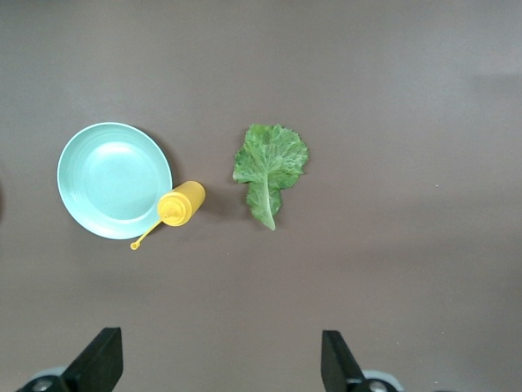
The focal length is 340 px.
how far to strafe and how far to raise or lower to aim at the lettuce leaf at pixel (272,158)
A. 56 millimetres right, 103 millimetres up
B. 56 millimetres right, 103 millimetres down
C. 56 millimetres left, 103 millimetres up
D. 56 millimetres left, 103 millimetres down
A. 56 millimetres right, 103 millimetres up

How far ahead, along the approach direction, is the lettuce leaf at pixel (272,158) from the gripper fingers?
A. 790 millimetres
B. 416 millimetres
B. 416 millimetres

